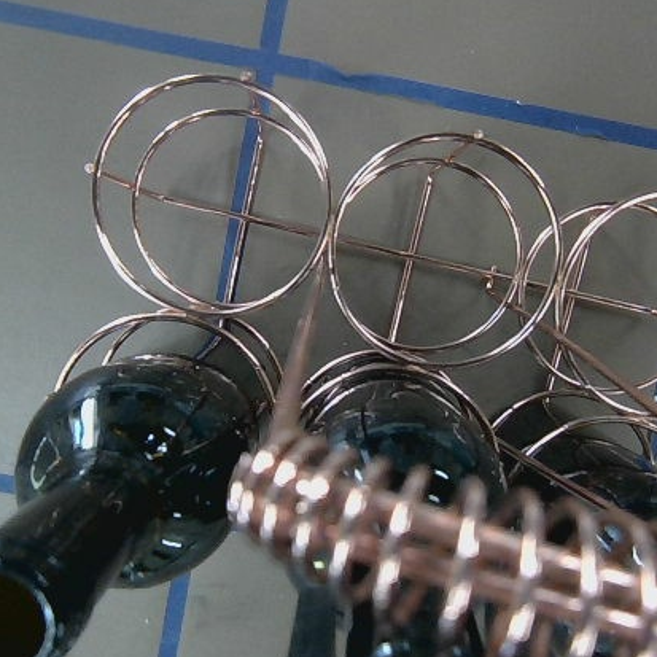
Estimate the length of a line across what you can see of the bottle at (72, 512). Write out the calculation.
Physical span ~ 5.7 cm
Edges: (15, 478), (176, 575)
Span in the image = sqrt((176 - 15)**2 + (575 - 478)**2) = 188 px
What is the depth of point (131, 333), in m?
0.38
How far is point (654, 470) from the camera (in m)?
0.27
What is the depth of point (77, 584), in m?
0.14
